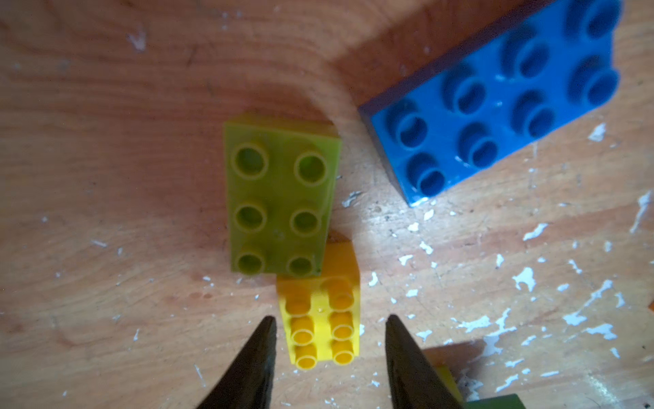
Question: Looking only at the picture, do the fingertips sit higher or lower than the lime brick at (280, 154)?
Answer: Lower

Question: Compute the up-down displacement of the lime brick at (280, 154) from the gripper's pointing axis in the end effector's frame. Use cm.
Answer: Up 7.0 cm

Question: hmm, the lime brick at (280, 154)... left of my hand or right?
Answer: Left

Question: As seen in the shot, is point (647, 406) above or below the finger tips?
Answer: Below

